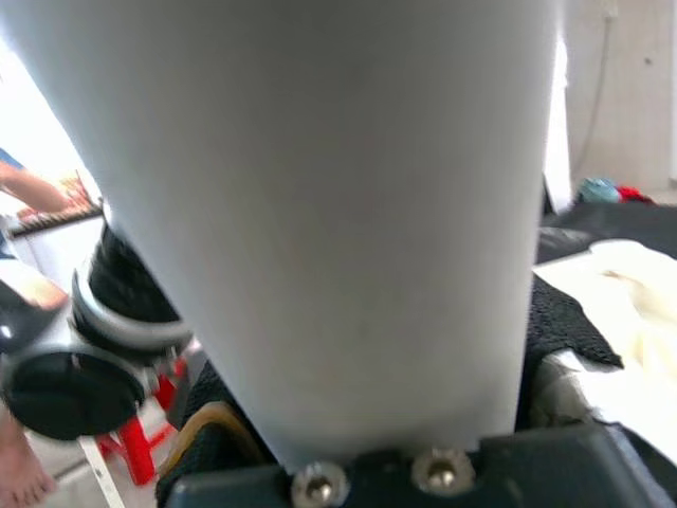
Is the point at <608, 356> farther from the camera than the point at <147, 362>, or is it the other way around?
Options: the point at <608, 356> | the point at <147, 362>
Answer:
the point at <147, 362>
Checking: how far is the point at <559, 411> from my camera right now?
Options: 11.1 centimeters | 4.6 centimeters | 7.2 centimeters
Answer:
7.2 centimeters
how far away is the point at <87, 392> from the point at <608, 356>
Options: 55.4 centimeters | 5.4 centimeters | 11.8 centimeters | 25.5 centimeters
Answer:
25.5 centimeters
Depth of the point at <194, 396> from the viewer?
Options: 11.9 centimeters | 5.2 centimeters | 7.9 centimeters
Answer:
7.9 centimeters
Need depth of the point at <87, 392> from the camera.
Options: 23.6 centimeters | 5.4 centimeters | 11.3 centimeters | 2.6 centimeters
Answer:
23.6 centimeters
Please report the distance between the lens and the point at <234, 328>.
Options: 6.1 centimeters | 3.4 centimeters
Answer:
6.1 centimeters
